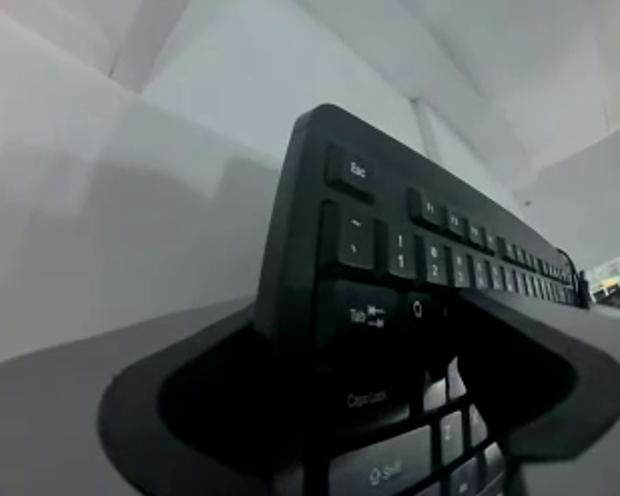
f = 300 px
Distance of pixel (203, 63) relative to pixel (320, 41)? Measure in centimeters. 15.5
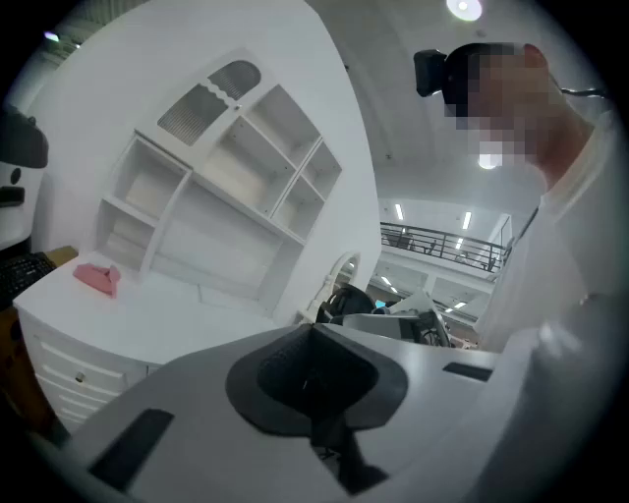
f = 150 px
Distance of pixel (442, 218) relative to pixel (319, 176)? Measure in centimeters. 366.7
